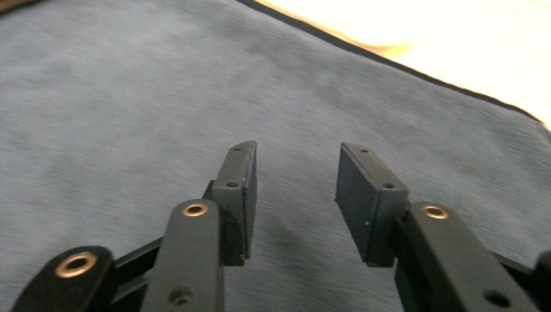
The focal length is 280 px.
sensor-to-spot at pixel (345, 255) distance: 13.3 centimeters
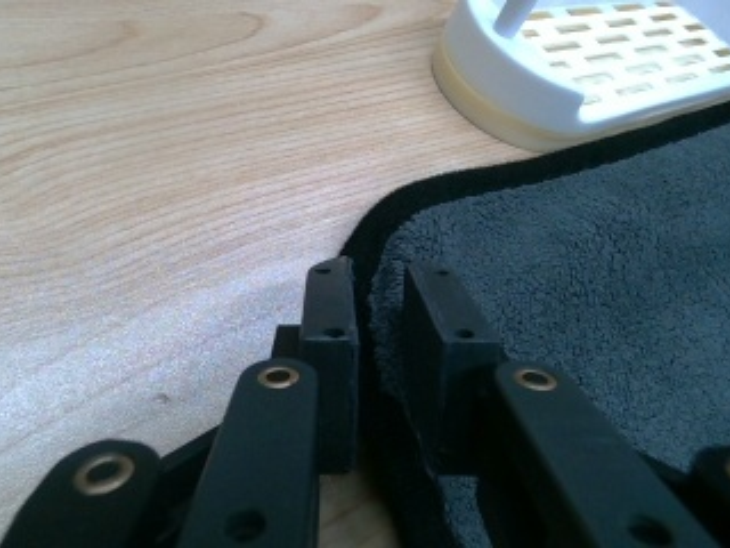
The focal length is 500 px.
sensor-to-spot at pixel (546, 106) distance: 15.6 centimeters
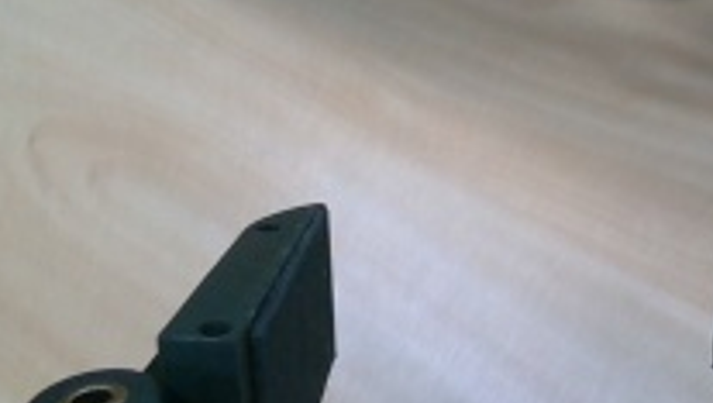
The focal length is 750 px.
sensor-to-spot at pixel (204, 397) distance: 7.0 centimeters
